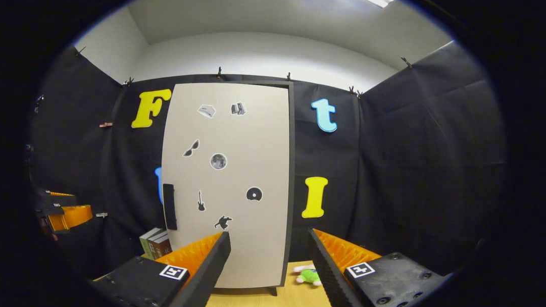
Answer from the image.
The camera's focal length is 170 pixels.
[request] Is the surface at <235, 72> or is the surface at <274, 143> the farther one from the camera? Answer in a sentence.
[reply] The surface at <235, 72>, it's more distant.
[request] Give me the depth of the black bar handle. In inches, please. Tell me briefly.
[reply] Close to 14 in.
